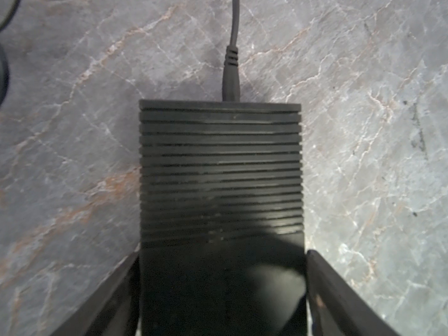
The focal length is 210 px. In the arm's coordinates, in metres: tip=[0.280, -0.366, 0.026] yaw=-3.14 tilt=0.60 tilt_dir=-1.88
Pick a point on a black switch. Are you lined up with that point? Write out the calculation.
Black switch: pixel (220, 168)
Going straight down, the gripper lands at: (212, 256)
Error right in the image: about -0.002 m
Error up in the image: about 0.041 m
Image right, in the arm's axes = (cos(yaw), sin(yaw)) = (cos(-3.14), sin(-3.14)) = (-1.000, -0.002)
Image up, in the arm's axes = (-sin(yaw), cos(yaw)) = (0.002, -1.000)
Move = error right * image right + error up * image up = -0.002 * (-1.000, -0.002) + 0.041 * (0.002, -1.000) = (0.002, -0.041) m
Target = tip + move = (0.280, -0.366) + (0.002, -0.041) = (0.282, -0.407) m
Distance to move = sqrt(0.002^2 + (-0.041)^2) = 0.041 m
Lined up (within 0.02 m)? 0.041 >= 0.02, so no
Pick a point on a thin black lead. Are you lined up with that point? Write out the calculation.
Thin black lead: pixel (233, 7)
Going straight down, the gripper lands at: (212, 256)
Error right in the image: about 0.011 m
Error up in the image: about 0.122 m
Image right, in the arm's axes = (cos(yaw), sin(yaw)) = (cos(-3.14), sin(-3.14)) = (-1.000, -0.002)
Image up, in the arm's axes = (-sin(yaw), cos(yaw)) = (0.002, -1.000)
Move = error right * image right + error up * image up = 0.011 * (-1.000, -0.002) + 0.122 * (0.002, -1.000) = (-0.011, -0.122) m
Target = tip + move = (0.280, -0.366) + (-0.011, -0.122) = (0.269, -0.488) m
Distance to move = sqrt((-0.011)^2 + (-0.122)^2) = 0.122 m
Lined up (within 0.02 m)? 0.122 >= 0.02, so no
